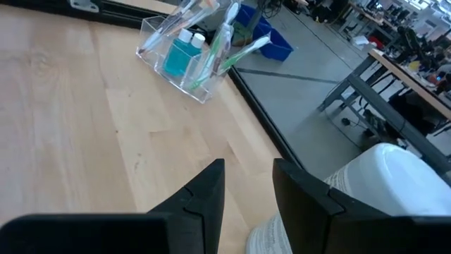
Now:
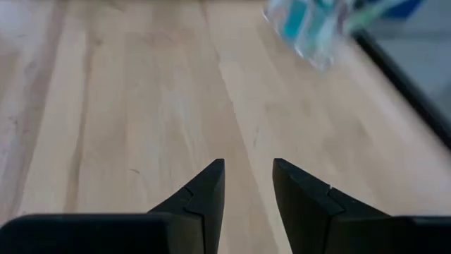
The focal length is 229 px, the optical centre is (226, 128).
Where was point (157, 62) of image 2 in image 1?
[31, 85]
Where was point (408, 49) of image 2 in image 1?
[284, 87]
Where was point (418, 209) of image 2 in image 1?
[266, 213]
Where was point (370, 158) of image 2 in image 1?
[235, 176]
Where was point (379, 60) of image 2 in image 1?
[248, 98]
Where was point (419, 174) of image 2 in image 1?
[269, 186]
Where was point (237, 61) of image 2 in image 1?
[126, 90]
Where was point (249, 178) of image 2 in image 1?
[128, 201]
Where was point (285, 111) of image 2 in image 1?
[168, 138]
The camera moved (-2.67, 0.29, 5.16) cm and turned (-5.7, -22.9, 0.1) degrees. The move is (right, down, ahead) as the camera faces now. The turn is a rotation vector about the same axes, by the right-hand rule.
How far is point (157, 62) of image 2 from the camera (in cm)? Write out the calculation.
Same point in image 1: (31, 85)
Lens distortion: small
Without the rotation = (31, 85) rotated by (5.7, 22.9, -0.1) degrees = (151, 72)
Disparity in y = 72 - 62 = 10 px
Pixels from centre = 72 - 128 = -56 px
Depth = (focal length × move down - pixels from centre × move ahead) / disparity = (229 × 0.29 - (-56) × 5.16) / 10 = (66.41 - (-288.96)) / 10 = 355.37 / 10 = 35.5 cm
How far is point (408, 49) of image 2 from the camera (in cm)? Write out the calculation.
Same point in image 1: (284, 87)
Lens distortion: small
Without the rotation = (284, 87) rotated by (5.7, 22.9, -0.1) degrees = (403, 51)
Disparity in x = 403 - 408 = -5 px, too small to triangulate
Depth ≈ 211.8 cm
